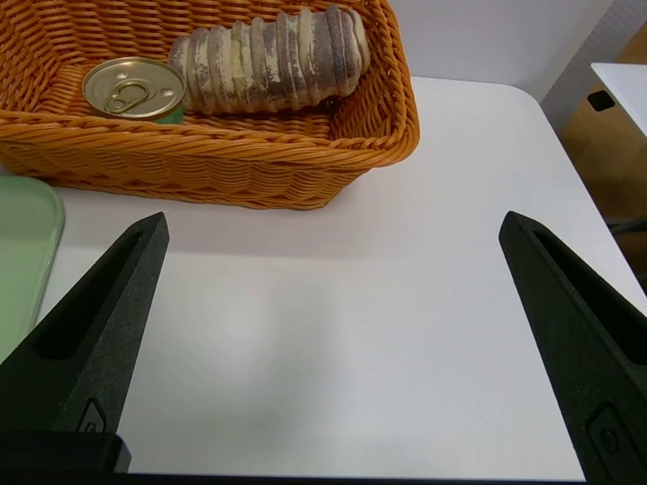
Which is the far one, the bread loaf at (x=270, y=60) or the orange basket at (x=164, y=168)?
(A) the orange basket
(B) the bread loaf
(B)

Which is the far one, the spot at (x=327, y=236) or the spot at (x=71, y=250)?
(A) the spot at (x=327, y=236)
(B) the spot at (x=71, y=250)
(A)

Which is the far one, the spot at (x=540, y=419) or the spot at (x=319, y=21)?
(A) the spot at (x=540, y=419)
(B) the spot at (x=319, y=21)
(B)

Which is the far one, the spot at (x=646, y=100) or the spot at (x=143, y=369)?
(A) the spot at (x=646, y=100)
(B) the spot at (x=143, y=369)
(A)

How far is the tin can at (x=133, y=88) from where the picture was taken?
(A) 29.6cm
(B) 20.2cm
(A)

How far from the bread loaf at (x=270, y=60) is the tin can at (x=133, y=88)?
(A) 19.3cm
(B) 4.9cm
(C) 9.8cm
(C)

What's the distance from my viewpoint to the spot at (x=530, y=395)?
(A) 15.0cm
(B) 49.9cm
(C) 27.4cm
(C)

